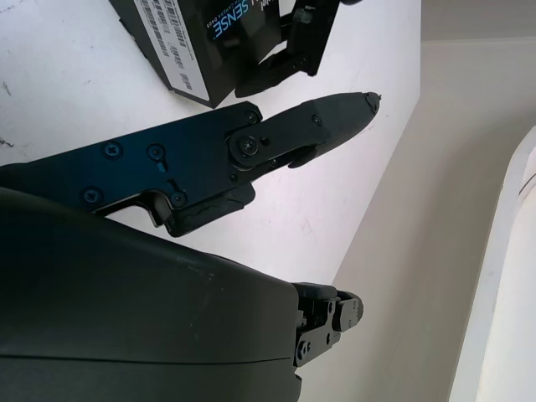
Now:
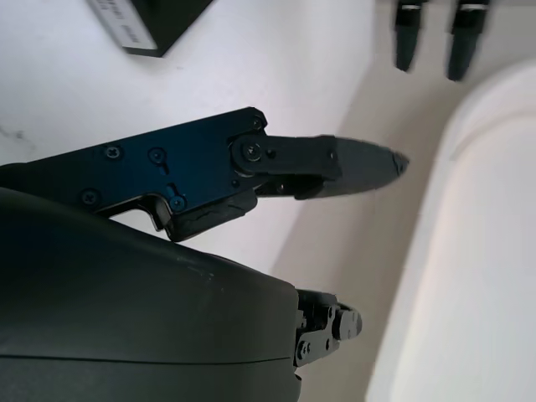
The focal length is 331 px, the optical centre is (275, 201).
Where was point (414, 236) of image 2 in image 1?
[479, 278]
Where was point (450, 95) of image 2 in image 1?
[510, 124]
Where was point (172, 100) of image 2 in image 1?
hidden
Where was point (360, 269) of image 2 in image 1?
[415, 313]
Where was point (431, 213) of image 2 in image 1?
[497, 253]
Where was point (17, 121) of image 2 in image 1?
hidden
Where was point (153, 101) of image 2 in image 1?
hidden
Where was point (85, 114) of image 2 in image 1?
hidden
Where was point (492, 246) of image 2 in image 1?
out of view
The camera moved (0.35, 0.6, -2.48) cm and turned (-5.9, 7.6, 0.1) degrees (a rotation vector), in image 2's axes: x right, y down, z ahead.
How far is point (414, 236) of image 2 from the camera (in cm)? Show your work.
Same point in image 1: (479, 278)
Lens distortion: small
With the camera's turn undone = (479, 278) rotated by (5.9, -7.6, -0.1) degrees = (420, 239)
Parallax in x = 420 - 414 = 6 px, too small to triangulate
Estimated depth ≈ 79.6 cm
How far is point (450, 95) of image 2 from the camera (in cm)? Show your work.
Same point in image 1: (510, 124)
Lens distortion: small
With the camera's turn undone = (510, 124) rotated by (5.9, -7.6, -0.1) degrees = (455, 94)
Parallax in x = 455 - 450 = 5 px, too small to triangulate
Estimated depth ≈ 105.8 cm
